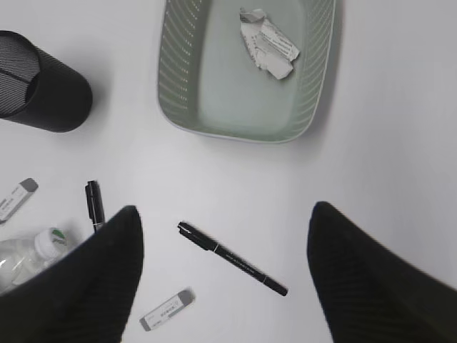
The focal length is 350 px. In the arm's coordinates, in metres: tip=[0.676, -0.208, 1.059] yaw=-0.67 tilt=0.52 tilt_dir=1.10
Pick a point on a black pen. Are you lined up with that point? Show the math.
Black pen: at (188, 230)
Where the gripper would land: (249, 200)
Error right in the image: about -0.069 m
Error up in the image: about -0.032 m
Image right, in the arm's axes = (cos(yaw), sin(yaw)) = (cos(-0.67), sin(-0.67)) = (0.784, -0.621)
Image up, in the arm's axes = (-sin(yaw), cos(yaw)) = (0.621, 0.784)
Move = error right * image right + error up * image up = -0.069 * (0.784, -0.621) + (-0.032) * (0.621, 0.784) = (-0.074, 0.018) m
Target = tip + move = (0.676, -0.208) + (-0.074, 0.018) = (0.602, -0.190) m
Distance to move = sqrt((-0.074)^2 + 0.018^2) = 0.076 m
Lined up (within 0.02 m)? 0.076 >= 0.02, so no
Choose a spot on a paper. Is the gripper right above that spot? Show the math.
Paper: at (273, 53)
Where the gripper would land: (249, 200)
Error right in the image: about 0.030 m
Error up in the image: about 0.164 m
Image right, in the arm's axes = (cos(yaw), sin(yaw)) = (cos(-0.67), sin(-0.67)) = (0.784, -0.621)
Image up, in the arm's axes = (-sin(yaw), cos(yaw)) = (0.621, 0.784)
Move = error right * image right + error up * image up = 0.030 * (0.784, -0.621) + 0.164 * (0.621, 0.784) = (0.125, 0.110) m
Target = tip + move = (0.676, -0.208) + (0.125, 0.110) = (0.801, -0.098) m
Distance to move = sqrt(0.125^2 + 0.110^2) = 0.167 m
Lined up (within 0.02 m)? 0.167 >= 0.02, so no
